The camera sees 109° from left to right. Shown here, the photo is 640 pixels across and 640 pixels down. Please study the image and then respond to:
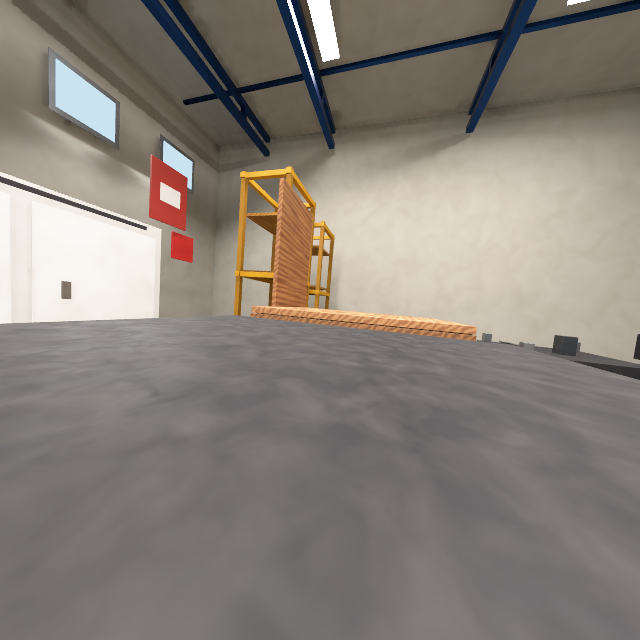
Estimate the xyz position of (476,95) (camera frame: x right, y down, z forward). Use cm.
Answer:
(250.2, -359.0, 359.2)

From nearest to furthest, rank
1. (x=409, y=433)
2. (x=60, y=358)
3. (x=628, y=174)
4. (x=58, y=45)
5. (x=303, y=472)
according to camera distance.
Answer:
(x=303, y=472)
(x=409, y=433)
(x=60, y=358)
(x=58, y=45)
(x=628, y=174)

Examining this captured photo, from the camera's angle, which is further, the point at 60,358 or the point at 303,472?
the point at 60,358

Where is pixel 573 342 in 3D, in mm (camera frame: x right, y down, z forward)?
(1859, 165, 1648)

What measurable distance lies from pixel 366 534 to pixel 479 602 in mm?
32

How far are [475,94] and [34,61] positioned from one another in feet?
19.818

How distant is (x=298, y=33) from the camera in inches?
107.38

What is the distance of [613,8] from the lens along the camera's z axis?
2.566 meters

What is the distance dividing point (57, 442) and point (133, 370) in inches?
4.69

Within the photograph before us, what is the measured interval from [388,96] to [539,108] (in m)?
2.510

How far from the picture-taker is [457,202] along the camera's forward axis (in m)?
4.152

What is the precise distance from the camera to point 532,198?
383.6 centimetres

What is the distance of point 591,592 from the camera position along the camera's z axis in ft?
0.219

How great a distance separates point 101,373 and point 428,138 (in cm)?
577.9

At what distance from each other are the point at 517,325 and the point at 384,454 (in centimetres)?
517.8

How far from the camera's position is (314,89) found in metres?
3.396

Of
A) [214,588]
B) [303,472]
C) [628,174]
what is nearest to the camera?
[214,588]

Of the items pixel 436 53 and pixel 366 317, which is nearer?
pixel 366 317

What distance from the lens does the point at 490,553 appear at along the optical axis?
7.5 cm

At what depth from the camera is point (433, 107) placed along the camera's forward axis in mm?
4027

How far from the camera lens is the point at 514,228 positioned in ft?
12.879

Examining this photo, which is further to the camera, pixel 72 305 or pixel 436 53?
pixel 436 53

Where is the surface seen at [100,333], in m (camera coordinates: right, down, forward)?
(-0.369, 0.023, 0.377)
